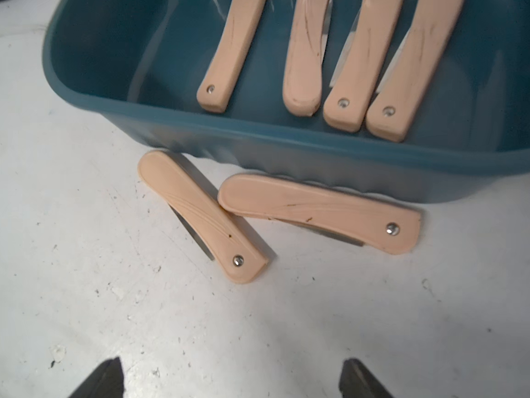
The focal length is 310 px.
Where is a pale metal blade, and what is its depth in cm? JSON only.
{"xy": [194, 235], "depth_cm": 17.8}
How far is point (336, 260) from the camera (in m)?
0.15
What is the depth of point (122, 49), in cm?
20.8
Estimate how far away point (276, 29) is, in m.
0.21
